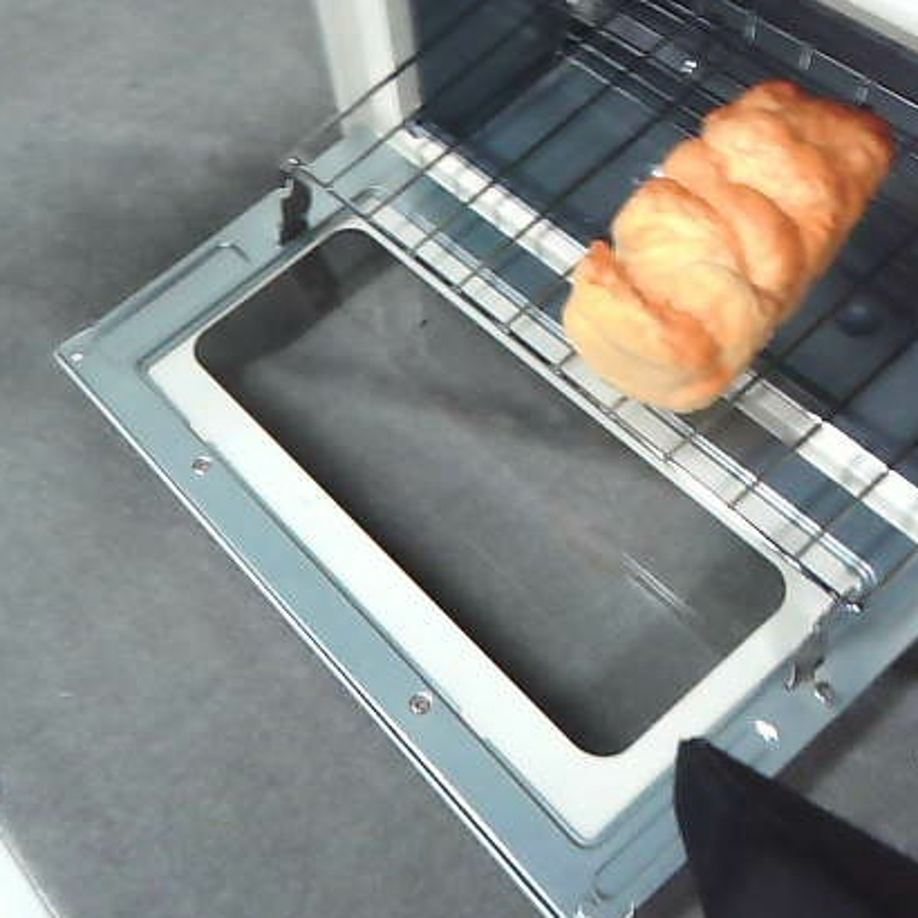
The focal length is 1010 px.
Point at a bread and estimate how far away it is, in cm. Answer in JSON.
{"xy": [751, 209], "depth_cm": 28.2}
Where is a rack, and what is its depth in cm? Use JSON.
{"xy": [795, 457], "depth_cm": 33.9}
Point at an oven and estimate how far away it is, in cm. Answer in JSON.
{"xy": [563, 578], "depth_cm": 37.7}
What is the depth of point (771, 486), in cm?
34.8
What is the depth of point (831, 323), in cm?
38.6
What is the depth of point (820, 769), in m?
0.334
